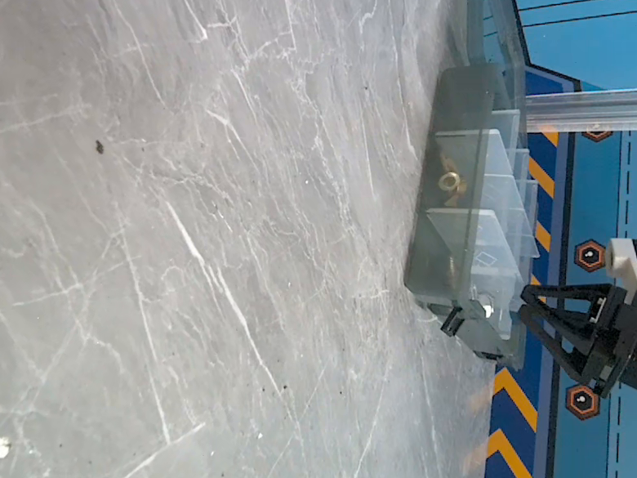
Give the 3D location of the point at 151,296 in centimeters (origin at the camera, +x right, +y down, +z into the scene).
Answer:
(-6.2, 1.9, 20.4)

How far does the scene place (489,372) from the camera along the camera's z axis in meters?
0.736

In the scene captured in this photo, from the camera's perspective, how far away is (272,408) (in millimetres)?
280

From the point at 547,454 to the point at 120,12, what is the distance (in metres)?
0.809

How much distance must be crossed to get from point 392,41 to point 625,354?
322mm

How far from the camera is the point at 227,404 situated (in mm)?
248

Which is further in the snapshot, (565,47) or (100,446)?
(565,47)

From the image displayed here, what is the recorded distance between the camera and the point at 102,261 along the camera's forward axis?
0.600 ft

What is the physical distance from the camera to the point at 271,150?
0.264m

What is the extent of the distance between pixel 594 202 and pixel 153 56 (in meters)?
0.816

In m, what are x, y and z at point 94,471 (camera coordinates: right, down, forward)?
(-0.076, 0.072, 0.187)

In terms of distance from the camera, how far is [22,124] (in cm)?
15.5

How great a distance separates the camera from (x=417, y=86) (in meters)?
0.435

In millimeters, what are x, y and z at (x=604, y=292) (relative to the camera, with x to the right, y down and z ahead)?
(266, 45, 523)

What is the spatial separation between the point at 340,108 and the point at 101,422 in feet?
0.678

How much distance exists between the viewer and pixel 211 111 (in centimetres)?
22.4

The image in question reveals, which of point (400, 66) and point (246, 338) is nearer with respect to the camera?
point (246, 338)

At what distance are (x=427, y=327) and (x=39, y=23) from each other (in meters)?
0.406

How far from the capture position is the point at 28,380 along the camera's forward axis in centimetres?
16.3

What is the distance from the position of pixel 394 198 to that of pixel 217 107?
20.5 cm

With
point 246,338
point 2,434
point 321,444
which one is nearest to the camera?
point 2,434

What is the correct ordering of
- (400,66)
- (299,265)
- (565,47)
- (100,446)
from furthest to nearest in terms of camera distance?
(565,47) → (400,66) → (299,265) → (100,446)

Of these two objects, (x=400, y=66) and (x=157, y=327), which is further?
(x=400, y=66)
